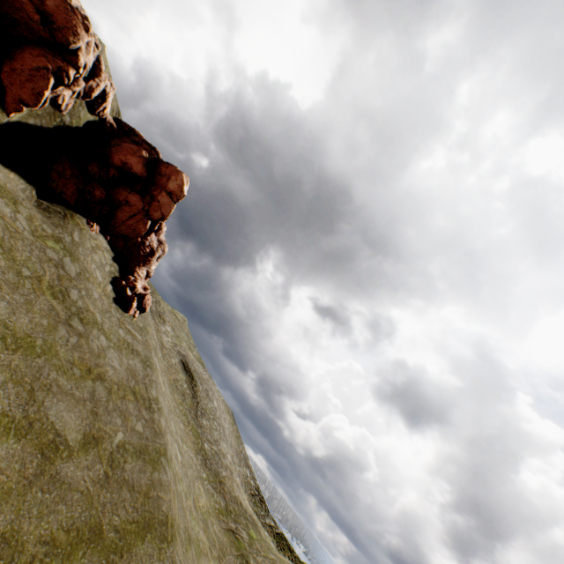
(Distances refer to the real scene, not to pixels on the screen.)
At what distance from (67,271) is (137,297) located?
271 inches

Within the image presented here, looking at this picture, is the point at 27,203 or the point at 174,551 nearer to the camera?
the point at 174,551

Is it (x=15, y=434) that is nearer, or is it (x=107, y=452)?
(x=15, y=434)

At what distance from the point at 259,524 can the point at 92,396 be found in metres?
29.1

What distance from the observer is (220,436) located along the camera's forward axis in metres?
38.9

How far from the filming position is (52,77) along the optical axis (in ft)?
47.7

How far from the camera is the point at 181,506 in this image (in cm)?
1602

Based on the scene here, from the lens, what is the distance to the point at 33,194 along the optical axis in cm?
1542

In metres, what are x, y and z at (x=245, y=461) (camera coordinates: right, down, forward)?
(-6.81, 33.41, 52.53)

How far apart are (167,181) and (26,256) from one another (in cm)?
1302

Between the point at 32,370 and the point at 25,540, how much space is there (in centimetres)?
525

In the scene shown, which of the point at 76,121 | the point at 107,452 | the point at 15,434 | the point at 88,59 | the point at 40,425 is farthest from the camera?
the point at 76,121

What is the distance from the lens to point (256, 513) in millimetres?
46344

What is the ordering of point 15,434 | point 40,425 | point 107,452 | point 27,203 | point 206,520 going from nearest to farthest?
point 15,434 < point 40,425 < point 107,452 < point 27,203 < point 206,520

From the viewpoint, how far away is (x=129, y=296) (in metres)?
20.2

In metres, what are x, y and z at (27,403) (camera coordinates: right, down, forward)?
(-8.94, 4.26, 9.91)

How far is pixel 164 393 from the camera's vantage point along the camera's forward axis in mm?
21344

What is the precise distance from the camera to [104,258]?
65.7 feet

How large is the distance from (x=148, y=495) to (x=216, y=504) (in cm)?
1751

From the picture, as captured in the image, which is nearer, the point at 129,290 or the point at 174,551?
the point at 174,551

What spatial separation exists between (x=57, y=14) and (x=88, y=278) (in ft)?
43.7

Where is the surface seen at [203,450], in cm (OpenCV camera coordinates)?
(-867, 1856, 3102)

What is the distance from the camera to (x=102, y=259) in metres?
19.7
